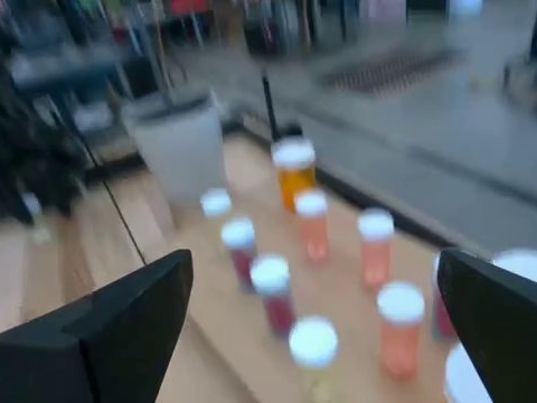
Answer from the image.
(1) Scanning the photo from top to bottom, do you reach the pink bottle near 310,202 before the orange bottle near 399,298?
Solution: yes
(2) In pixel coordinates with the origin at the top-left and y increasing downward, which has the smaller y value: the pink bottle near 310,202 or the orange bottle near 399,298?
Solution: the pink bottle
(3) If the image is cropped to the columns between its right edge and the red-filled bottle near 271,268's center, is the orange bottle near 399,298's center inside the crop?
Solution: yes
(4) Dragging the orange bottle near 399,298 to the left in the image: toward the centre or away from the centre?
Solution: toward the centre
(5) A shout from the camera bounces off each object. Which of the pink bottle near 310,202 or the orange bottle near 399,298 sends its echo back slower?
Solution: the pink bottle
